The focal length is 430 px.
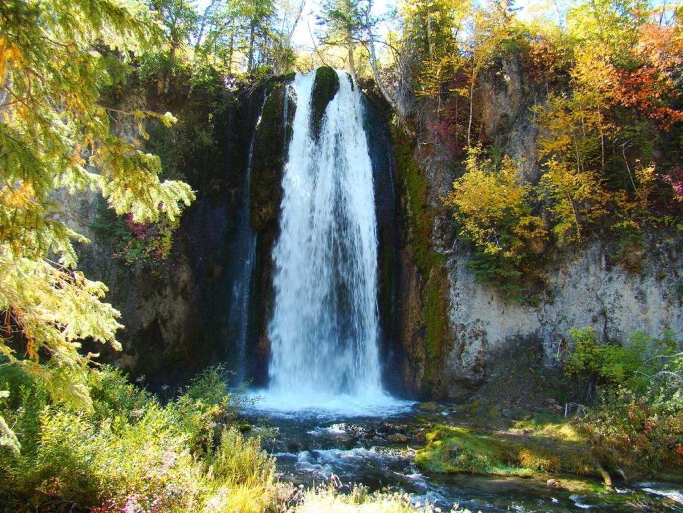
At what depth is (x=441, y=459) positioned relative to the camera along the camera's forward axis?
7.27m

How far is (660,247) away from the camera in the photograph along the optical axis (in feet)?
34.5

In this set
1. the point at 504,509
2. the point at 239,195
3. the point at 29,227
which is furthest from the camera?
the point at 239,195

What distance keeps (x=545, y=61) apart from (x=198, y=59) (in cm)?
1196

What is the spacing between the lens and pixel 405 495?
4879mm

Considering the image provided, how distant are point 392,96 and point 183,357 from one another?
440 inches

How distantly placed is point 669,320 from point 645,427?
3914 mm

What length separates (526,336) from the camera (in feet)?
36.8

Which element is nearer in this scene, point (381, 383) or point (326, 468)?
point (326, 468)

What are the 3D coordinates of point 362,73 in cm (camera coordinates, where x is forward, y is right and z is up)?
(1900, 91, 809)

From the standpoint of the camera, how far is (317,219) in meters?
13.6

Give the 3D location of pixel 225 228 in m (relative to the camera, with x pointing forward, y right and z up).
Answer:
(14.55, -3.93, 0.94)

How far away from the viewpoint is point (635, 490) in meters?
6.38

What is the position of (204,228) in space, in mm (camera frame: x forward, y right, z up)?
(14336, -4576, 921)

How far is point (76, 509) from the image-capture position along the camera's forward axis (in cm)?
345

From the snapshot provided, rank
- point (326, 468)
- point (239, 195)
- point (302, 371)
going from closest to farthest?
point (326, 468) < point (302, 371) < point (239, 195)

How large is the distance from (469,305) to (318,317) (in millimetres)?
4333

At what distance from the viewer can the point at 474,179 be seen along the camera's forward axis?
1143 centimetres

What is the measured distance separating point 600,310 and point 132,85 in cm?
1565

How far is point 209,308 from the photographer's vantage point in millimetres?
13828

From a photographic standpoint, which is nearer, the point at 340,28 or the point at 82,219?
the point at 82,219

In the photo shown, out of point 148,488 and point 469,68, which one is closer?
point 148,488

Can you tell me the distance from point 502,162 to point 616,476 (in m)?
8.13
